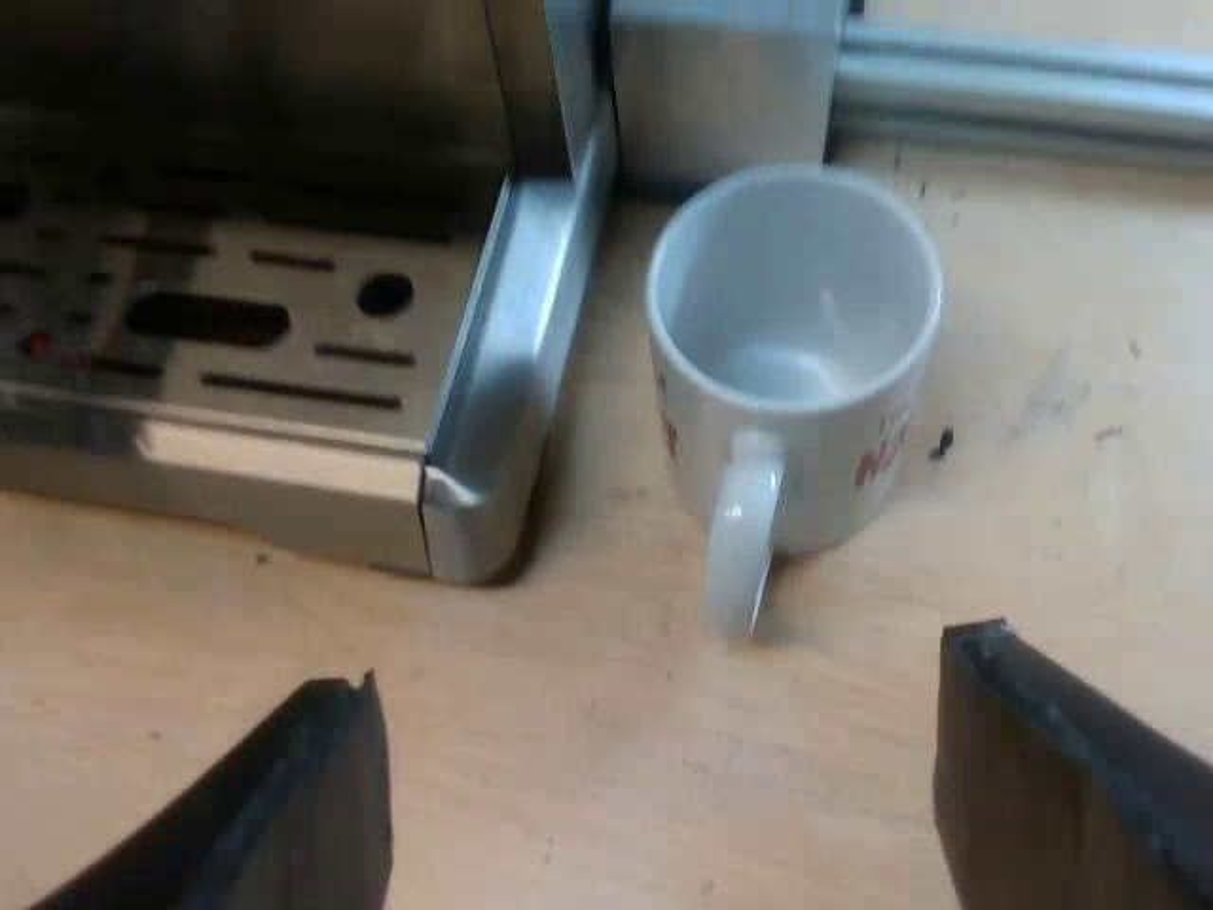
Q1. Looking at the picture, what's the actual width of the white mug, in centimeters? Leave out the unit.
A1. 7.4

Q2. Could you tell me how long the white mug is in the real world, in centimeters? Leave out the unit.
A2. 12.2

